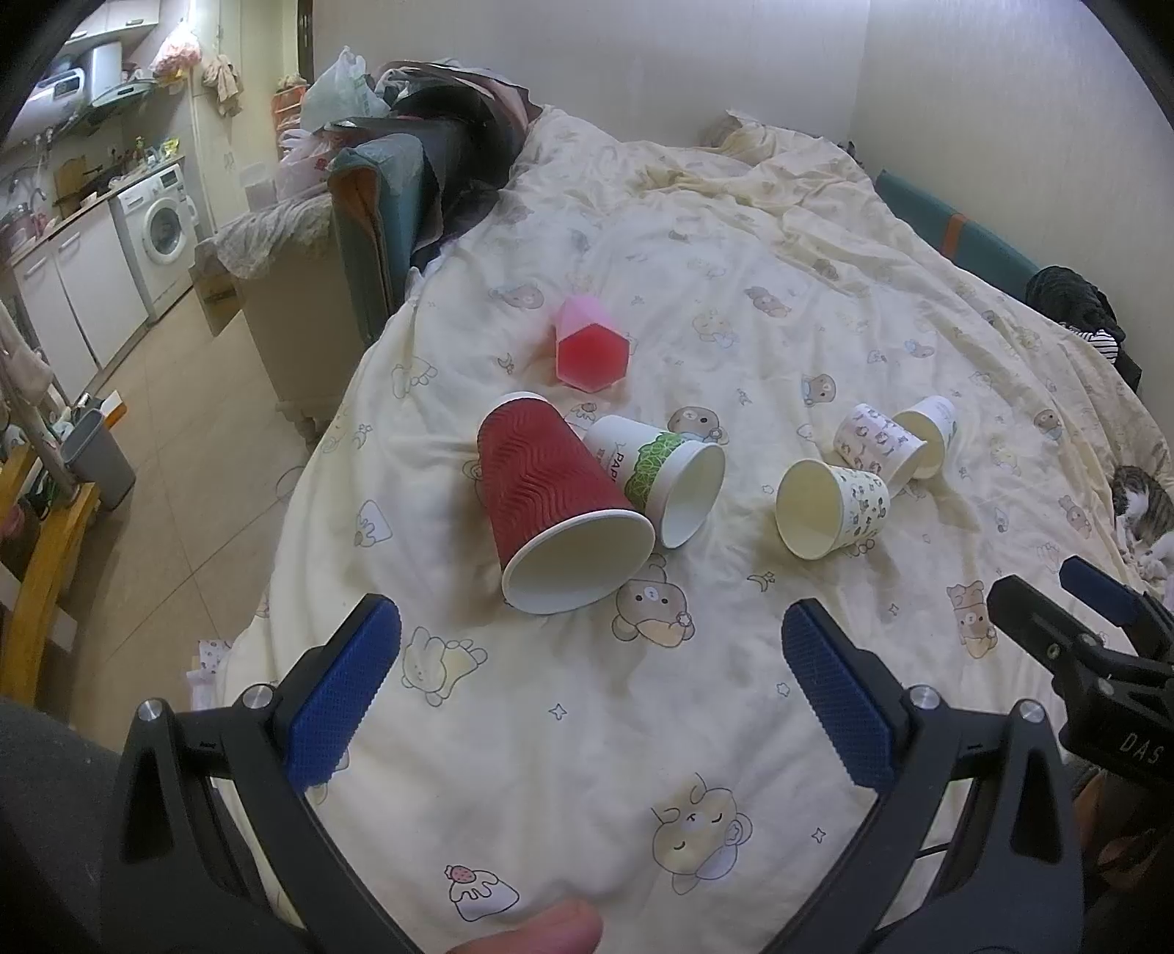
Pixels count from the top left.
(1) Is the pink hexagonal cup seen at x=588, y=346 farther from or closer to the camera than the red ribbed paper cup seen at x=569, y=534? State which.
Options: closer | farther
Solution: farther
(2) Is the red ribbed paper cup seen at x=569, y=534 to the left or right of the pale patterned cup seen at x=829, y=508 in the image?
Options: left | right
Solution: left
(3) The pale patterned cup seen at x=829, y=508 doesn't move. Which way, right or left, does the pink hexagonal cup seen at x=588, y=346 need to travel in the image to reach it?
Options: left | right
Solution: right
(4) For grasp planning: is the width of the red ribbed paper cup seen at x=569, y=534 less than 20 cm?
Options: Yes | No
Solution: Yes
